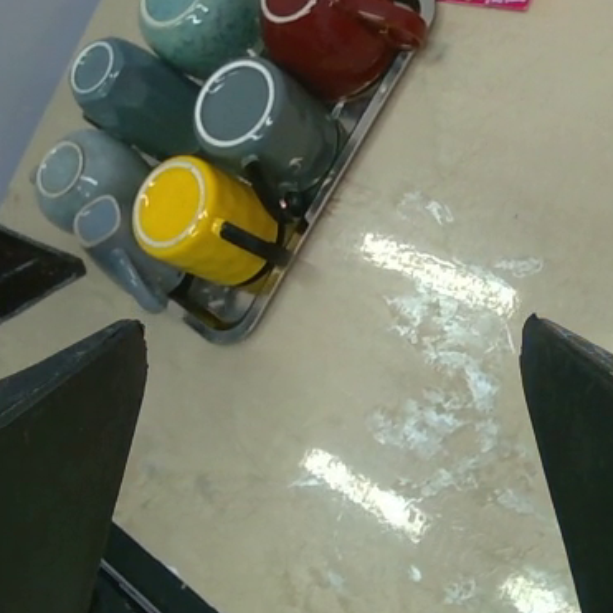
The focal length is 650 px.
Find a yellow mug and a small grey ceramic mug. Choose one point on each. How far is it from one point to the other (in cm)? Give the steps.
Yellow mug: pixel (200, 220), depth ≈ 47.4 cm
Small grey ceramic mug: pixel (263, 128), depth ≈ 47.3 cm
Gap across the image ≈ 8.1 cm
Depth gap = 47.4 - 47.3 = 0.1 cm
Distance = √(gap across the image² + depth gap²) = √(8.1² + 0.1²) = 8.1 cm
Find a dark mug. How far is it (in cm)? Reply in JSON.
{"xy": [332, 28], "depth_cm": 49.6}
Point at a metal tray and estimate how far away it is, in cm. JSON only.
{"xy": [222, 314], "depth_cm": 55.4}
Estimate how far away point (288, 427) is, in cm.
50.2
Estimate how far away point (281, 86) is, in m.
0.478
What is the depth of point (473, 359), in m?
0.453
